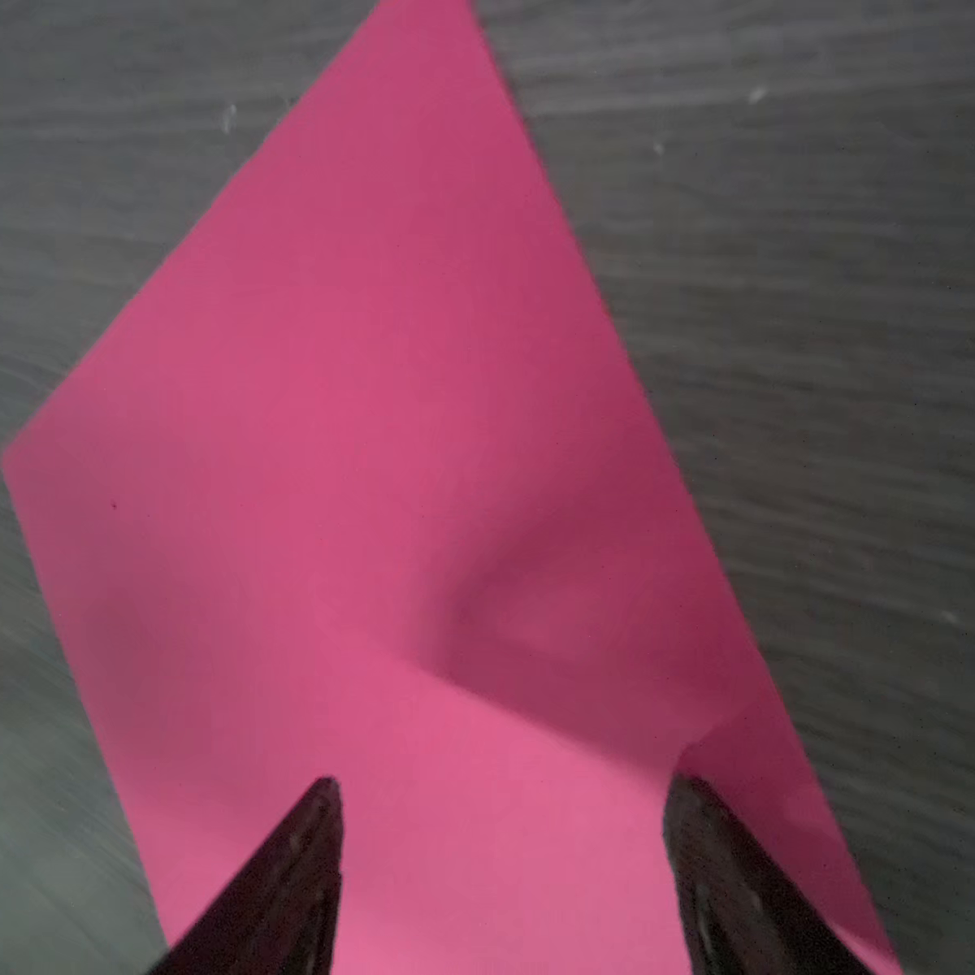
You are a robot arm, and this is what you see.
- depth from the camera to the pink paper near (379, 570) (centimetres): 11.7
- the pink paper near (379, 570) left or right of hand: left
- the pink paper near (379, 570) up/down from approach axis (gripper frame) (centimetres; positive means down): -2.2
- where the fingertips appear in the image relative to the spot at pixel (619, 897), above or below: above
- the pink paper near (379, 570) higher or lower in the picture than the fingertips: higher
